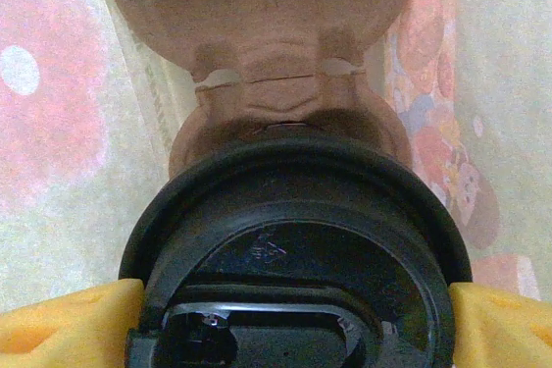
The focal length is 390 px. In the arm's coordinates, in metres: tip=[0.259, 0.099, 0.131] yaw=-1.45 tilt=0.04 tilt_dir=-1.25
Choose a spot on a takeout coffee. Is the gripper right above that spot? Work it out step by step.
Takeout coffee: pixel (304, 207)
Going straight down, the gripper lands at: (296, 300)
Offset right in the picture ≈ 0.002 m
Offset up in the picture ≈ 0.029 m
Picture right, in the arm's axes = (cos(yaw), sin(yaw)) = (cos(-1.45), sin(-1.45)) = (0.121, -0.993)
Picture up, in the arm's axes = (-sin(yaw), cos(yaw)) = (0.993, 0.121)
Move = offset right × picture right + offset up × picture up = 0.002 × (0.121, -0.993) + 0.029 × (0.993, 0.121) = (0.029, 0.002) m
New position = tip + move = (0.259, 0.099) + (0.029, 0.002) = (0.288, 0.101) m
Distance to move = √(0.029² + 0.002²) = 0.029 m
Lined up (within 0.02 m)? 0.029 ≥ 0.02, so no
